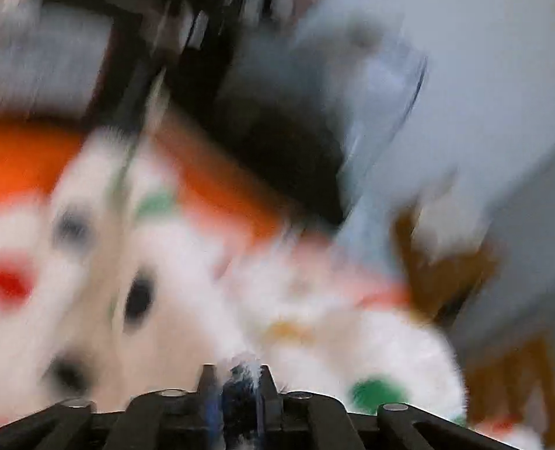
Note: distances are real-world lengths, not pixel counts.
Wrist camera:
Pixel (405, 48) is how far from pixel (96, 161)?

1006 mm.

Estimate depth: pixel (473, 143).

1465 mm.

How far into the scene is pixel (96, 161), counting from the camera?

381 mm.

Can you tell me whether pixel (3, 30) or pixel (511, 201) is closer to the camera?

Pixel (3, 30).

